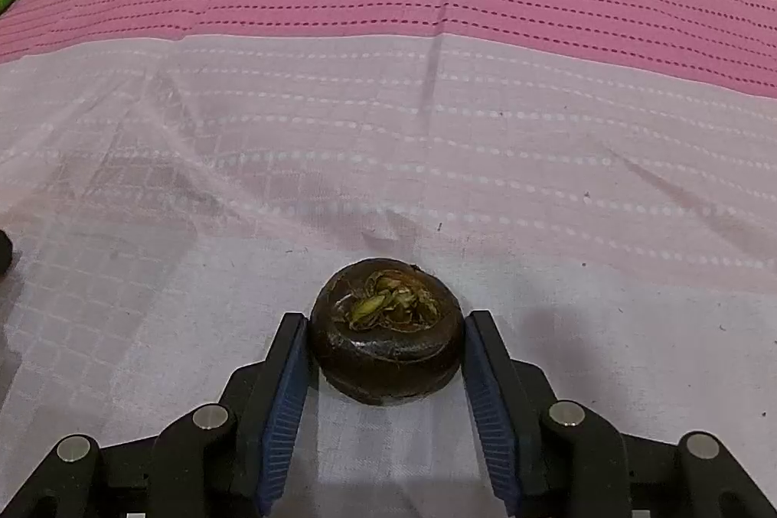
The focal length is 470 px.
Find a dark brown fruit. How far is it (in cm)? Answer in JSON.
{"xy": [386, 342], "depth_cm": 10.4}
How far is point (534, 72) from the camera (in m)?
0.198
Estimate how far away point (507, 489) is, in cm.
7.0
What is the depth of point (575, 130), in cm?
17.3
